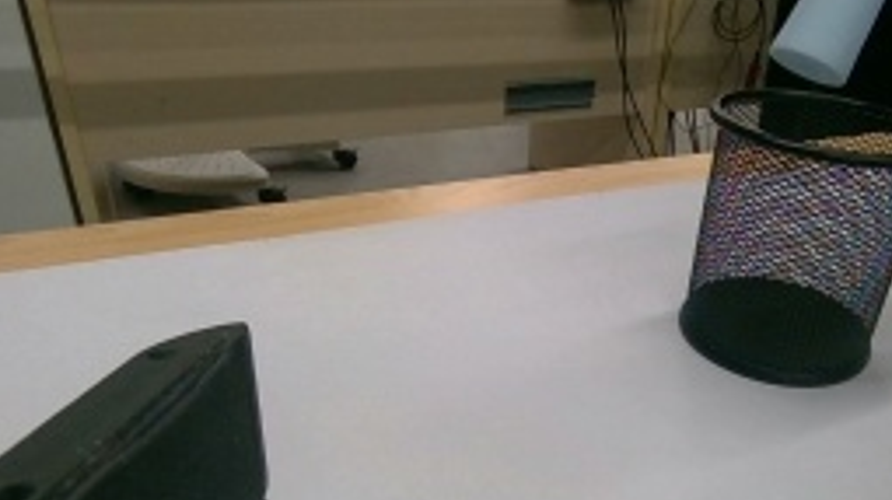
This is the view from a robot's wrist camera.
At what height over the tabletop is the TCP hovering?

11 centimetres

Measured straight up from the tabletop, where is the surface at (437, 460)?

0 centimetres

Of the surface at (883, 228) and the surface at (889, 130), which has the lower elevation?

the surface at (883, 228)

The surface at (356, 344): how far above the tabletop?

0 centimetres

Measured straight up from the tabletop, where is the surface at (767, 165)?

9 centimetres

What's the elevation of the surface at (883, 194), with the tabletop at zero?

8 centimetres

